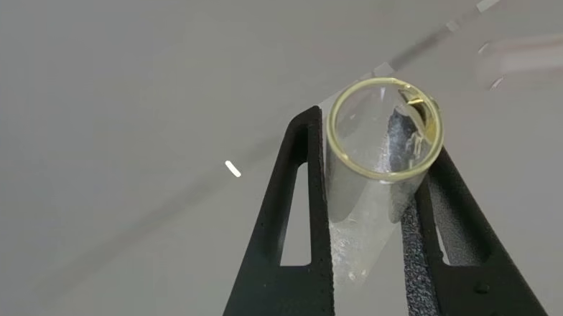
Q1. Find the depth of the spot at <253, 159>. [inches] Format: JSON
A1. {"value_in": 18.3}

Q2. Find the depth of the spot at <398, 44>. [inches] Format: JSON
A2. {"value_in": 15.9}

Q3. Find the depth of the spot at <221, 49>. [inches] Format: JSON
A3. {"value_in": 17.2}

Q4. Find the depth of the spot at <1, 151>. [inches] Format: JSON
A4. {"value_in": 20.0}

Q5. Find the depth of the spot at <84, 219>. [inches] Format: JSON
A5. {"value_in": 20.4}

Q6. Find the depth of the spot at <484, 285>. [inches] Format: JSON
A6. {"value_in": 3.0}

